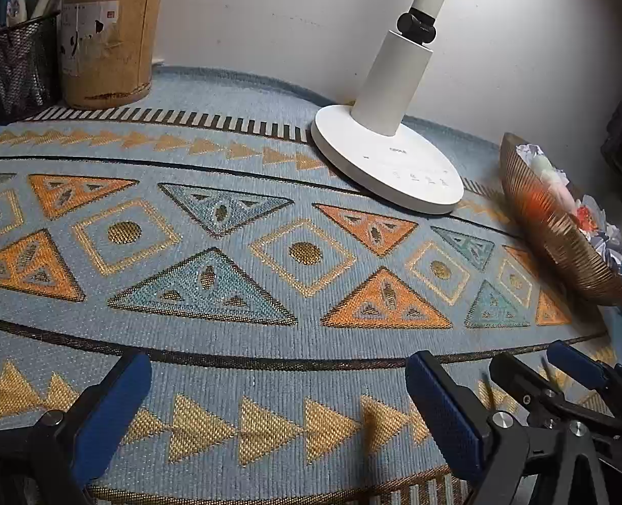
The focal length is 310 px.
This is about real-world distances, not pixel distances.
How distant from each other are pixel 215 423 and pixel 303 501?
0.153 ft

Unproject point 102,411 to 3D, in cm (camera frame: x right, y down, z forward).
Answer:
(-5.7, 4.5, 6.4)

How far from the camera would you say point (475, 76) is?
31.5 centimetres

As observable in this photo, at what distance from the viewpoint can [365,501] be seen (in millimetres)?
96

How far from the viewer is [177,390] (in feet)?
0.344

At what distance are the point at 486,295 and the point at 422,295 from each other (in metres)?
0.068

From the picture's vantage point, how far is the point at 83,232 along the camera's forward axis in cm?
13.3

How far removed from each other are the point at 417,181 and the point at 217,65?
9.48 inches

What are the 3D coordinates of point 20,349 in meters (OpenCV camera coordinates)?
(-0.122, 0.041, 0.084)

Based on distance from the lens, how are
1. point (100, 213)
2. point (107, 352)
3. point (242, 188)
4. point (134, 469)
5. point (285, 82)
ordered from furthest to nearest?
point (285, 82) > point (242, 188) > point (100, 213) > point (107, 352) > point (134, 469)

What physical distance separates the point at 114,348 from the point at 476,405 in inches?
5.22

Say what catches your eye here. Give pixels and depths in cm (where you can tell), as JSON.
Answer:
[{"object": "patterned blue mat", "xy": [228, 249], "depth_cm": 15.8}, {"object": "brown pen holder", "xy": [106, 41], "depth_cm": 16.8}, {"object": "mesh pen cup", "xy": [20, 67]}]

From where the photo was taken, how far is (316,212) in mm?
201

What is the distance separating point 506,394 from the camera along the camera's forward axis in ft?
0.505

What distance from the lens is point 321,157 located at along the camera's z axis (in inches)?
9.85

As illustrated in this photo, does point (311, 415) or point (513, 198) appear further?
point (513, 198)

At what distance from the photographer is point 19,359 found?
0.267 feet

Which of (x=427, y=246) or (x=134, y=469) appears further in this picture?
(x=427, y=246)
